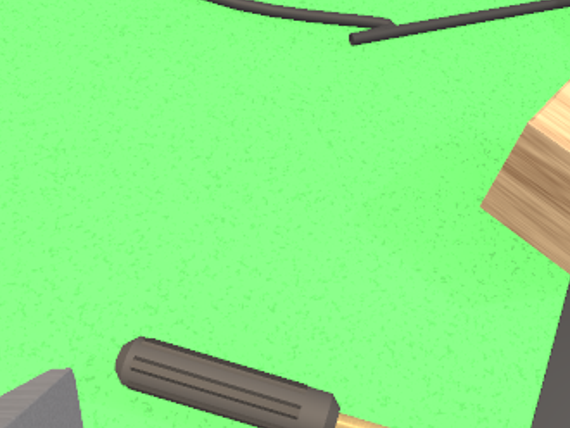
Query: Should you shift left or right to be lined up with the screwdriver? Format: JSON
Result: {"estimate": "left"}
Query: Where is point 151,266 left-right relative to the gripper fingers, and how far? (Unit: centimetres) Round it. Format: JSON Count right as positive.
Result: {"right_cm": -6}
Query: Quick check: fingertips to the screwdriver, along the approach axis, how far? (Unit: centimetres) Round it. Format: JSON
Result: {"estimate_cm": 5}
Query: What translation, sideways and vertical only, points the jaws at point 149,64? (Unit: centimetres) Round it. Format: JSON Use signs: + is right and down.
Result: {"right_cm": -8, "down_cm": -5}
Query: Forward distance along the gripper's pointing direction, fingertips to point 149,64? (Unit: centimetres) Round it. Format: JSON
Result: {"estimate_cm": 14}
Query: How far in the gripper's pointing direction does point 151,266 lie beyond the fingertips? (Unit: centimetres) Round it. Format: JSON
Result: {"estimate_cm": 8}
